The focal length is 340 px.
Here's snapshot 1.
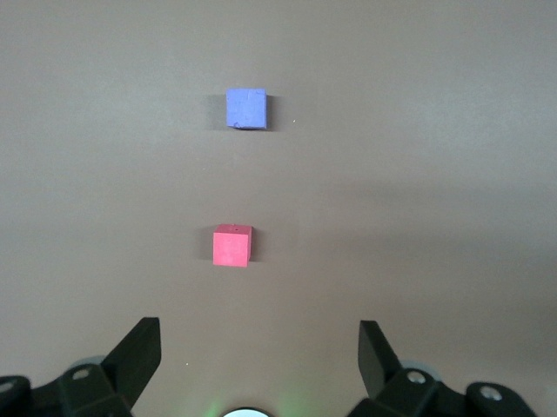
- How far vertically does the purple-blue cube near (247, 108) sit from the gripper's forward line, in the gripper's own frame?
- 19.3 cm up.
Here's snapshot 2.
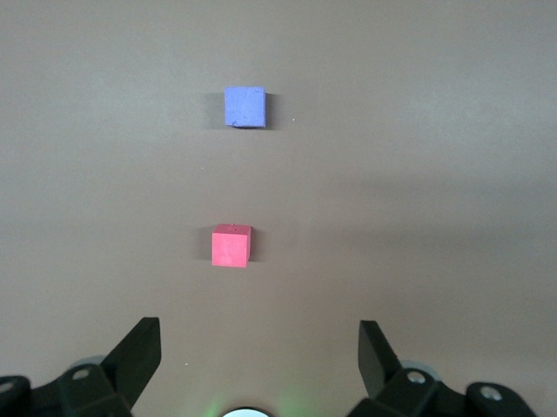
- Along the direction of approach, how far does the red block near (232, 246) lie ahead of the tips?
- 41.0 cm.
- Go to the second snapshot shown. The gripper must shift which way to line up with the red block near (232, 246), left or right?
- Left.
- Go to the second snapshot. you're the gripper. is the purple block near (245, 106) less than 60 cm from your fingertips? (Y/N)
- Y.
